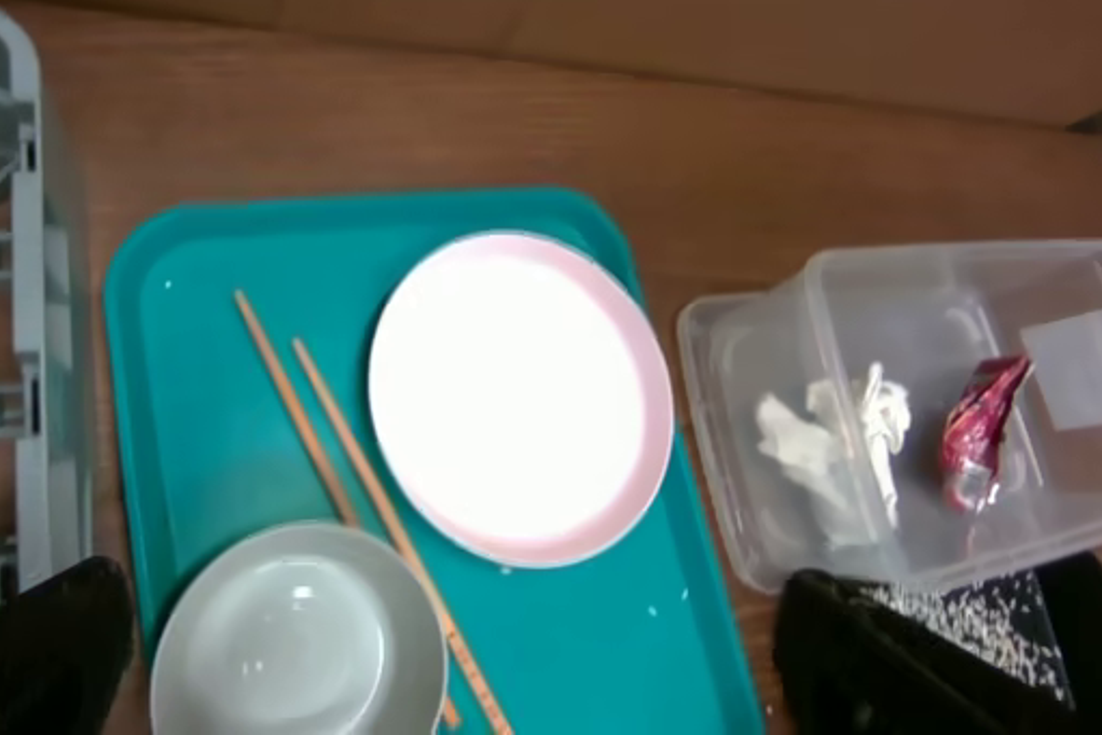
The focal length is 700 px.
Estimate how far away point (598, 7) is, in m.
0.437
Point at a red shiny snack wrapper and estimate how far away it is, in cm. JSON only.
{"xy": [969, 447], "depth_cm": 49.7}
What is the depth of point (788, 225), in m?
0.529
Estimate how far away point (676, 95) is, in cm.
52.4
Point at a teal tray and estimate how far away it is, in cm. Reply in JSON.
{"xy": [600, 636], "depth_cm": 38.4}
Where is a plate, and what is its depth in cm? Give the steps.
Location: (520, 378)
Edges: (402, 280), (639, 516)
Size in the image = sqrt((639 - 402)^2 + (516 - 280)^2) = 334 px
Real size: about 18.6 cm
Depth = focal length * real size / size in the image = 700 * 18.6 / 334 = 39.0 cm
